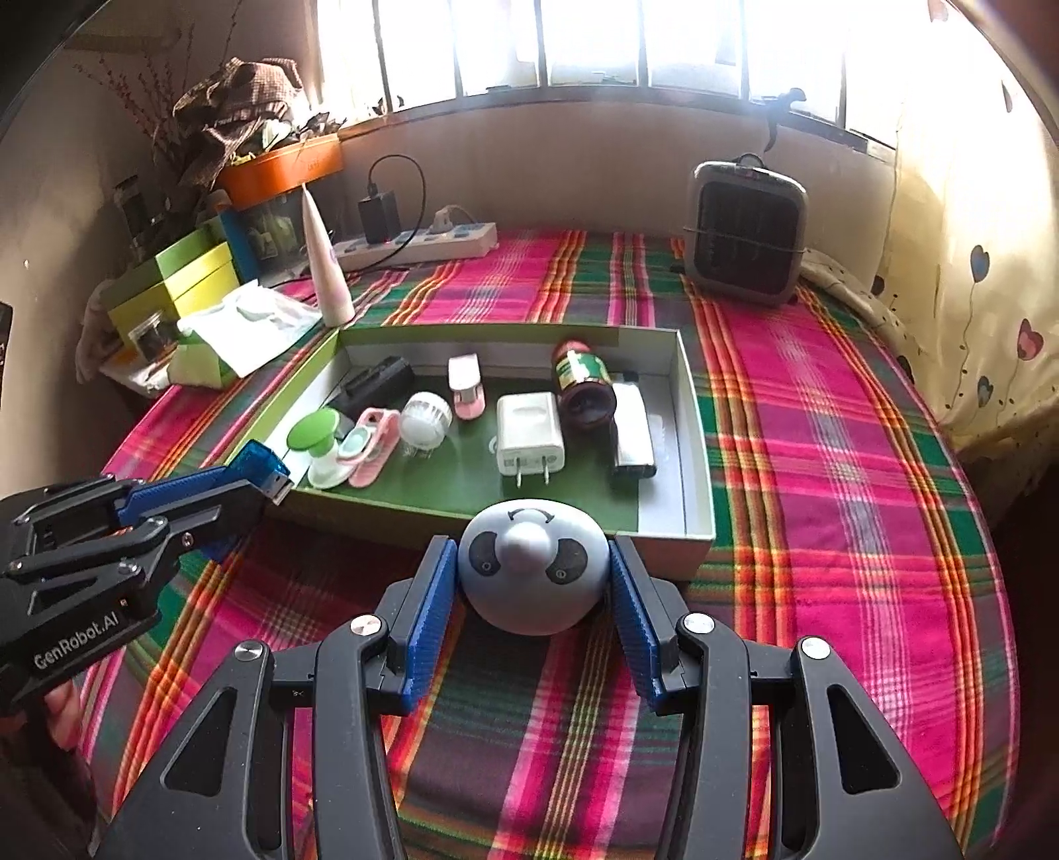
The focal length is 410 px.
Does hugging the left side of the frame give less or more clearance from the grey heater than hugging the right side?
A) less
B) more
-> B
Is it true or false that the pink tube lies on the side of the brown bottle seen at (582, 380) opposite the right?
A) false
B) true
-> B
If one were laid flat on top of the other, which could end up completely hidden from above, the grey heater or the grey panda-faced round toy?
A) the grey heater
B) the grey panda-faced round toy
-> B
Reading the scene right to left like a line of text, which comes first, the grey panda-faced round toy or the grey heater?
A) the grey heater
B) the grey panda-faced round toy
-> A
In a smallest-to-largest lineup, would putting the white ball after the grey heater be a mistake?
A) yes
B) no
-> A
